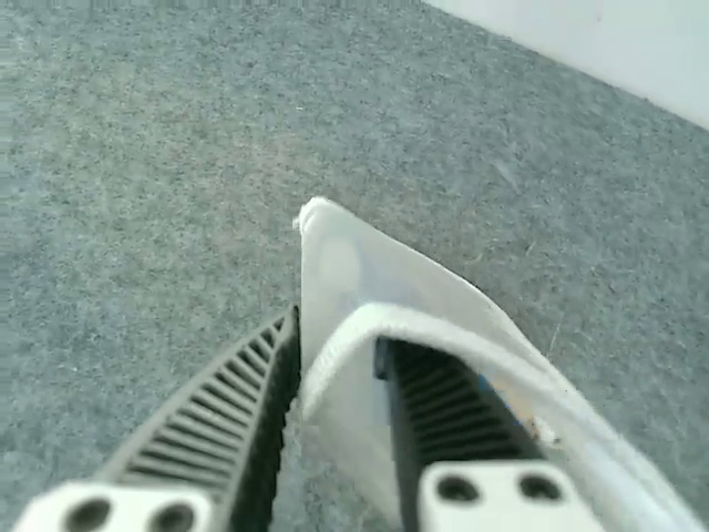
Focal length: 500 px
Operator: From where the camera sits, does the surface at column 72, row 286 lie nearer than the surface at column 701, row 31?
Robot: Yes
Operator: Is the surface at column 165, row 464 at less than 4.4 inches from the camera?
Robot: Yes
Operator: Check: the surface at column 144, row 113 nearer than 30 inches to camera?
Robot: Yes
Operator: The surface at column 72, row 286 is how far from the surface at column 165, row 464?
Robot: About 10.0 inches apart.
